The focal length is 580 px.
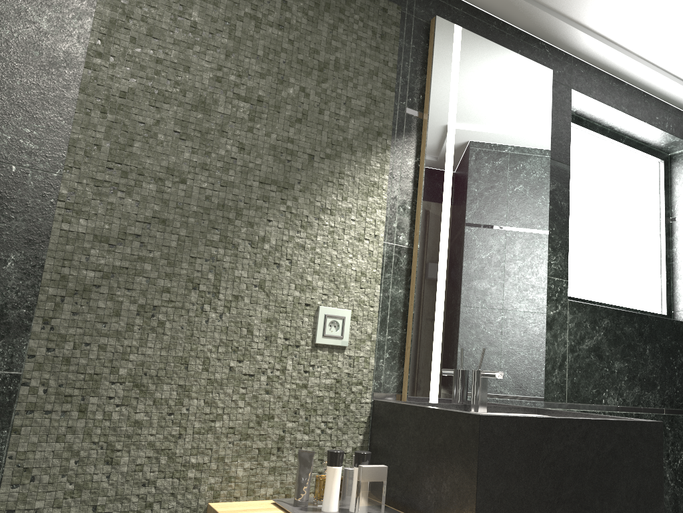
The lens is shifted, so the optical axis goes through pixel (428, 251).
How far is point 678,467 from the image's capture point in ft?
9.75

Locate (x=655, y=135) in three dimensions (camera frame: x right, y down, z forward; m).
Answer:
(1.32, -0.68, 3.39)

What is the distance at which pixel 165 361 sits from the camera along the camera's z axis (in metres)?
1.73

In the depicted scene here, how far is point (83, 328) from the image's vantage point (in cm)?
163

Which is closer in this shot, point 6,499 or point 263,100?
point 6,499

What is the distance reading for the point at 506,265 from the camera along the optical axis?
8.09 ft

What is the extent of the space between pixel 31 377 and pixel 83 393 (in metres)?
0.13

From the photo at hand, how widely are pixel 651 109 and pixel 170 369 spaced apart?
2807 mm

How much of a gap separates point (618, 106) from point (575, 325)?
1.24m

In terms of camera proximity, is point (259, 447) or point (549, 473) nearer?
point (549, 473)

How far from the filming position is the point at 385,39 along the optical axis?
7.67 ft

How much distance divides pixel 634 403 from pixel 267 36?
232 centimetres

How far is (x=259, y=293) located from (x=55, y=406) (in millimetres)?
630

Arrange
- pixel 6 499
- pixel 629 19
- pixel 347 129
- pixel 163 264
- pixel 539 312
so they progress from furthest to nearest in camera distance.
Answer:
pixel 629 19, pixel 539 312, pixel 347 129, pixel 163 264, pixel 6 499

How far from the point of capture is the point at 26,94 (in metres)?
1.64

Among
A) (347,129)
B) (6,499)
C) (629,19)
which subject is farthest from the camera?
(629,19)

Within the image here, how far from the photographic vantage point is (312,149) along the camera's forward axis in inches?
82.4

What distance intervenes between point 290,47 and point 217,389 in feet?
3.98

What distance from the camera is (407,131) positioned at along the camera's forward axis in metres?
2.34

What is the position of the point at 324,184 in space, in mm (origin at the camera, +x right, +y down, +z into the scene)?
(-376, -245, 2101)

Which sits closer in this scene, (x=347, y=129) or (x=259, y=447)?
(x=259, y=447)

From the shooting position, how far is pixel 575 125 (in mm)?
3212

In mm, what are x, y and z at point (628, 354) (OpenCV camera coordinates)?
(988, 505, 2884)
